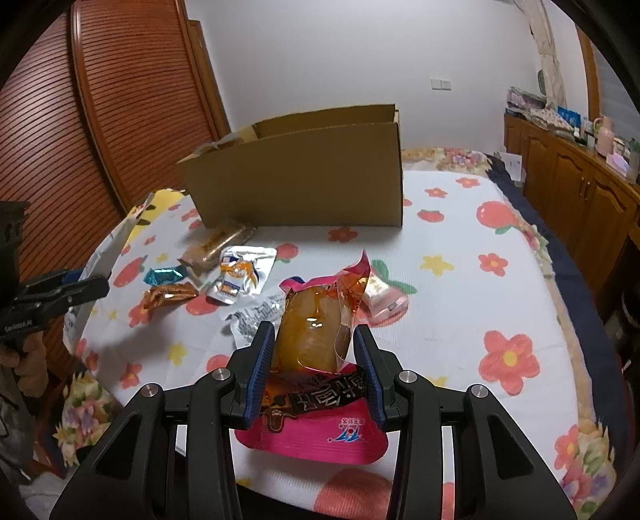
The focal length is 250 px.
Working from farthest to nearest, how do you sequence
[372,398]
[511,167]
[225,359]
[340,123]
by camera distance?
[511,167], [340,123], [225,359], [372,398]

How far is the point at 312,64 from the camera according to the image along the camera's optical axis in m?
1.521

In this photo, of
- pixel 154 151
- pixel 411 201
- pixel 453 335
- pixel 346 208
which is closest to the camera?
pixel 453 335

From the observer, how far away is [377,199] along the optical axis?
0.257 meters

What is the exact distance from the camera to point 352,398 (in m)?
0.094

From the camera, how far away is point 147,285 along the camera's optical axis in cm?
28.9

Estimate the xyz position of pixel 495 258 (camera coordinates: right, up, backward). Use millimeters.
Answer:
(186, 7, -202)

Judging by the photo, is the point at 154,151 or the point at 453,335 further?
the point at 154,151

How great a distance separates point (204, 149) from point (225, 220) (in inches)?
4.24

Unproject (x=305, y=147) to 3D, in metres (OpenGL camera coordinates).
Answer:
(-0.009, 0.123, -0.237)

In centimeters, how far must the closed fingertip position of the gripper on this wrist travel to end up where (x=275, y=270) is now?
14.1

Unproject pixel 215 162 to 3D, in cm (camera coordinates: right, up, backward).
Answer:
(-12.6, 13.1, -27.8)

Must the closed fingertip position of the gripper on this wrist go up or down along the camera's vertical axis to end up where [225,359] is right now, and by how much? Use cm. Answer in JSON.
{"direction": "down", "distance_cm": 4.1}

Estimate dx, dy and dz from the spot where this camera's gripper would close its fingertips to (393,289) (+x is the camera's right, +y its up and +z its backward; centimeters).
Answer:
(6.4, 1.7, -6.5)

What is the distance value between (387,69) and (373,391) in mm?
2154

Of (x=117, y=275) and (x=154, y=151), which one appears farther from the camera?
(x=154, y=151)

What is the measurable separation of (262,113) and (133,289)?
2179mm

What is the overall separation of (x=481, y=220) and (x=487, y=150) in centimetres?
212.1

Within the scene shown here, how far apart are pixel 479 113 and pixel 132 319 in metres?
2.395

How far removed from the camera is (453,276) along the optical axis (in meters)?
0.201

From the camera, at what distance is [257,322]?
0.184 metres

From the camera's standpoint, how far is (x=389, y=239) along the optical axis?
261 mm

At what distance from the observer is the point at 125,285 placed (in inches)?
11.97

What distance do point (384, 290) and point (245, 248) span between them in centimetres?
16.9

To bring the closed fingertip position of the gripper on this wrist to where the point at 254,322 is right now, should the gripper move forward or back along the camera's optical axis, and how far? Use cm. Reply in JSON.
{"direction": "forward", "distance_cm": 5.6}

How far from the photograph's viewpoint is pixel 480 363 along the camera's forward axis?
5.29 inches

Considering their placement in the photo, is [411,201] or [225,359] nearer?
[225,359]
